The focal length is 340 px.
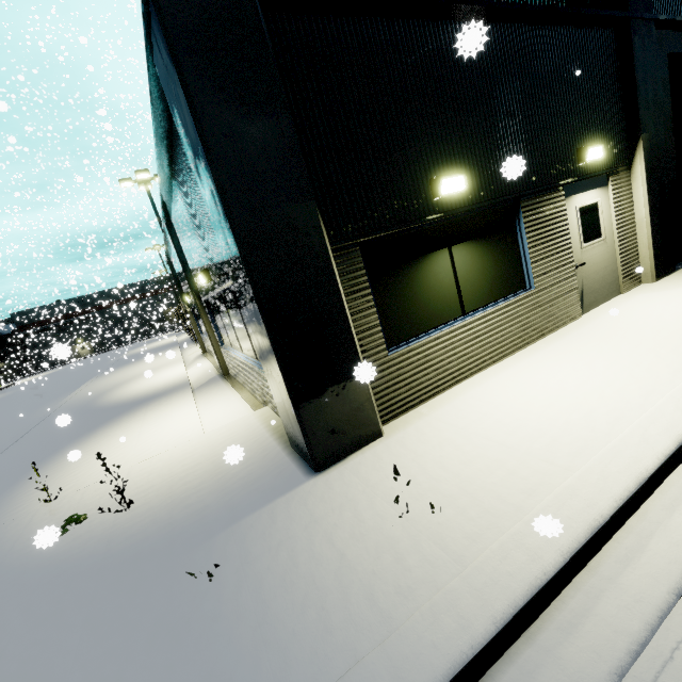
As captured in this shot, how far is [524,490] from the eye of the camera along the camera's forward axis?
9.14 feet

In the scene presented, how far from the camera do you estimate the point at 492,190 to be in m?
5.16

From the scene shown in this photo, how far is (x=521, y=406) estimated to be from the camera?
13.1ft

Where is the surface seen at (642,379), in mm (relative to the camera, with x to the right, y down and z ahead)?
(3376, 436, 3824)

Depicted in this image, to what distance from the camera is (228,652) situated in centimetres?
222

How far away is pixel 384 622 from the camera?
2.11 metres

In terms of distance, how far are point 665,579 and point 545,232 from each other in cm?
516

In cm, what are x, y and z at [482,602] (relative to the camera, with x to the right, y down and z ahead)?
(84, 156, 204)

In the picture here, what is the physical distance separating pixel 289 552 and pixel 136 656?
118cm

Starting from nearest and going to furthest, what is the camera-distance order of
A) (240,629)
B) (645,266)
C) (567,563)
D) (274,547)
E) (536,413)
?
(567,563), (240,629), (274,547), (536,413), (645,266)

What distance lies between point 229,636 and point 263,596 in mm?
308

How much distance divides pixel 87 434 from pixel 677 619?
10724mm

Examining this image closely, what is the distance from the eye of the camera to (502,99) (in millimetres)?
5141

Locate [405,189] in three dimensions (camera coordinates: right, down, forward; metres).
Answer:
(0.84, -1.99, 4.46)

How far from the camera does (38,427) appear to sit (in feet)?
37.0

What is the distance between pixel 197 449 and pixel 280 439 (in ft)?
5.24

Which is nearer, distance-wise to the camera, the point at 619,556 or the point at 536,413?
the point at 619,556

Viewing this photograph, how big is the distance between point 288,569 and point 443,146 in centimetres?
525

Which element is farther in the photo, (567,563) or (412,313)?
(412,313)

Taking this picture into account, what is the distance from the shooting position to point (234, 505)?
148 inches

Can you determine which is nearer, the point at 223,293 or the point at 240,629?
the point at 240,629

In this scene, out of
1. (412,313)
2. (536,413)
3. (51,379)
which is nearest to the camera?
(536,413)

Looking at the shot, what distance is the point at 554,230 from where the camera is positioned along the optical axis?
5.88m
